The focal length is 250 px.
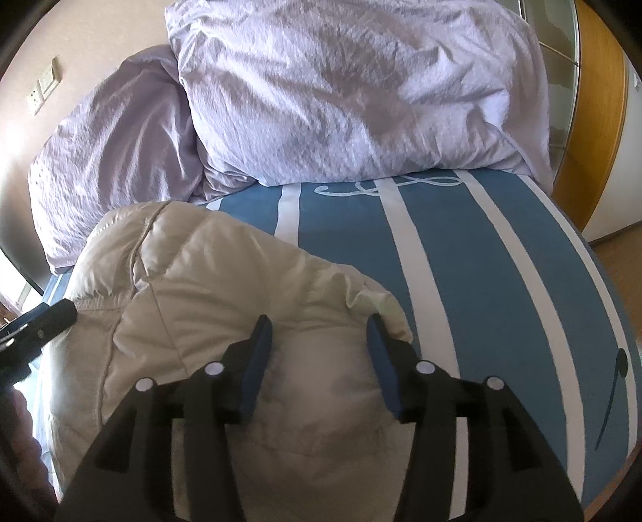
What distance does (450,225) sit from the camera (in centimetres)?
25.9

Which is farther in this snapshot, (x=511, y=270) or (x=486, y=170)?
(x=486, y=170)

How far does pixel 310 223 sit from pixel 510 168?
0.338m

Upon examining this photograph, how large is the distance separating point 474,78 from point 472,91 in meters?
0.021

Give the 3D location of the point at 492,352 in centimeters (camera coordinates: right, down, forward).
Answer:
(14.5, 7.5, 15.8)

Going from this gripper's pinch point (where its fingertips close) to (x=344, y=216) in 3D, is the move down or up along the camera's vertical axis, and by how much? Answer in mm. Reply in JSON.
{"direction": "up", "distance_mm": 92}

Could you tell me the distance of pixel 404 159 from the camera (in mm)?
289

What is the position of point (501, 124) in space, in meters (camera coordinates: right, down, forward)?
(0.262, -0.199, 0.239)

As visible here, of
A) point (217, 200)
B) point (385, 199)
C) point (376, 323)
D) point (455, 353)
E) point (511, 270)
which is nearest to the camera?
point (376, 323)

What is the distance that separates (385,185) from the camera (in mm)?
316

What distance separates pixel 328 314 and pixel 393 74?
291 mm

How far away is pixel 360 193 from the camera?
312 millimetres

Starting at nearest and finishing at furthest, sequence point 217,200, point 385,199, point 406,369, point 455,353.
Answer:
point 406,369, point 455,353, point 385,199, point 217,200

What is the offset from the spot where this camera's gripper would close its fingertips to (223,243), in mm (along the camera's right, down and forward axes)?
(-59, -48, 11)

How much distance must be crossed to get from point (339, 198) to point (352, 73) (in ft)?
0.537

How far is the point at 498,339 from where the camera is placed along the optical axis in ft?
0.538

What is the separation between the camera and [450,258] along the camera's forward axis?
9.16 inches

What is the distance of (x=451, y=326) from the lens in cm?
18.5

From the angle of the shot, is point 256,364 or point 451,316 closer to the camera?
point 256,364

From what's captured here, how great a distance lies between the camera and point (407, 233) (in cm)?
26.1

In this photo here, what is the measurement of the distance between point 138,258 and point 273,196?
0.231 m

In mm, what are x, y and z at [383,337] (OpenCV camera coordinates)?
(26, 30, 94)

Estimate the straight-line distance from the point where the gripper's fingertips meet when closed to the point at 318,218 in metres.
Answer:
0.190

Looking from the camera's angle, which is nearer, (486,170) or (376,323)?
(376,323)

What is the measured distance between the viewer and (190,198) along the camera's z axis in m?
0.372

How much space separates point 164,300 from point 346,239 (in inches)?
7.76

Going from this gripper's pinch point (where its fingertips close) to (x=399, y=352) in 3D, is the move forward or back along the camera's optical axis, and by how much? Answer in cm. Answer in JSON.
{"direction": "back", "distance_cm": 4.5}
